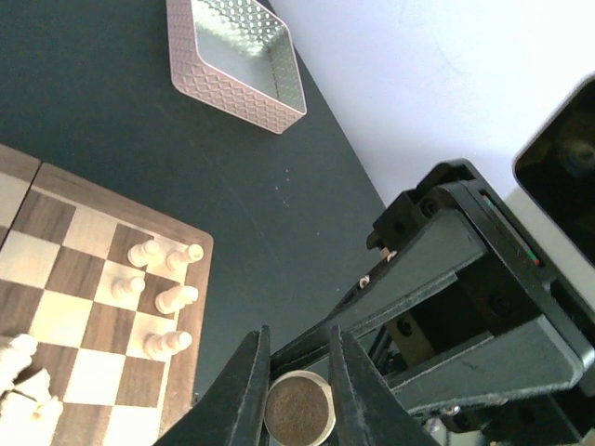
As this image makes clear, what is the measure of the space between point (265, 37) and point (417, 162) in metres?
0.34

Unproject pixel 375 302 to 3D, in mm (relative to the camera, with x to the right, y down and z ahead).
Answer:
(22, 22, 106)

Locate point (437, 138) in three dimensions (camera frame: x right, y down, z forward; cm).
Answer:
(24.5, -15.3, 64.3)

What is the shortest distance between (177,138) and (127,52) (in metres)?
0.10

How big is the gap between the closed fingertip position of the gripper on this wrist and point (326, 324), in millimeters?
10

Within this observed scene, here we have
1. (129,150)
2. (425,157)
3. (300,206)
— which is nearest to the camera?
(129,150)

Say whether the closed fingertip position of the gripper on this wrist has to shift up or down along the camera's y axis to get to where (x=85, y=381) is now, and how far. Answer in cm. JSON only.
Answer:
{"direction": "down", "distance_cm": 6.4}

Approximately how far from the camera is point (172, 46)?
0.41m

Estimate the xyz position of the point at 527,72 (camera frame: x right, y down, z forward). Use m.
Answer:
(0.347, -0.231, 0.546)

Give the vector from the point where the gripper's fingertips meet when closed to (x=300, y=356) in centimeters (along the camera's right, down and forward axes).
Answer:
(0.0, 0.3, 0.3)

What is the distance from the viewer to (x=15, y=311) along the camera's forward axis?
209 mm

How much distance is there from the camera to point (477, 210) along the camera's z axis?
0.13 metres

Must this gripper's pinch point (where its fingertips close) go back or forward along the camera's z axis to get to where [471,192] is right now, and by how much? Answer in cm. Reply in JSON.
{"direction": "forward", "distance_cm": 3.5}

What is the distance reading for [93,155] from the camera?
30.3cm

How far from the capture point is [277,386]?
0.08 metres

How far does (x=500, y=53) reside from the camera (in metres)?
0.55

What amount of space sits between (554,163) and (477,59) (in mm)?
565

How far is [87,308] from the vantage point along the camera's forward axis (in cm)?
23.7

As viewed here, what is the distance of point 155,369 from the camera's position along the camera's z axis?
256 mm

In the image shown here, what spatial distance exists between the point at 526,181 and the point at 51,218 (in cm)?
26.8

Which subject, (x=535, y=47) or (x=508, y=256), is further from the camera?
(x=535, y=47)

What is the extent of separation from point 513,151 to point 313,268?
39.9cm

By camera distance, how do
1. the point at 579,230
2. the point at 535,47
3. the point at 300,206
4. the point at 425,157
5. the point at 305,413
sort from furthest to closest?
the point at 425,157
the point at 535,47
the point at 300,206
the point at 579,230
the point at 305,413

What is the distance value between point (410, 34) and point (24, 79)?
0.55m

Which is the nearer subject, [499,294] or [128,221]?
[499,294]

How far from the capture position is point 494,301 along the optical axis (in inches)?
4.74

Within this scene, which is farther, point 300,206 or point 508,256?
point 300,206
